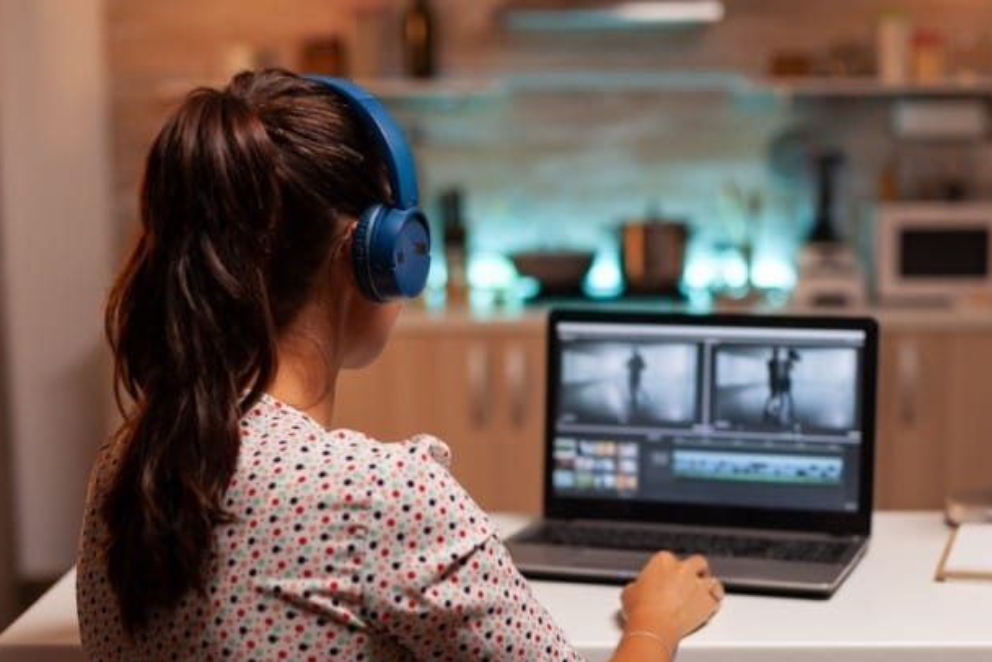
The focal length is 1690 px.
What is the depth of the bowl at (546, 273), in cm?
466.8
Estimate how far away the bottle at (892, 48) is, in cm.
463.3
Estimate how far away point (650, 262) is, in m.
4.727
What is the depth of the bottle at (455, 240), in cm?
479.7
